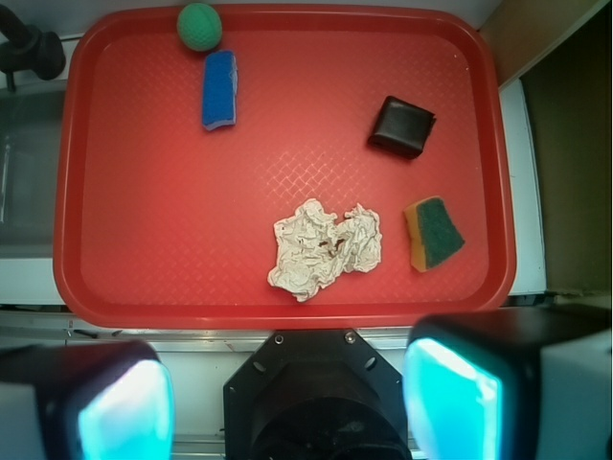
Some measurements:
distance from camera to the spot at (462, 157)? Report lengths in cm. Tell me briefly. Close to 28.5 centimeters.
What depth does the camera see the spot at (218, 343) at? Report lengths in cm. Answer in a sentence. I'd say 27.1 centimeters.
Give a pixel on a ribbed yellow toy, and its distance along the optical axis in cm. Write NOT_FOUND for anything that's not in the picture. NOT_FOUND
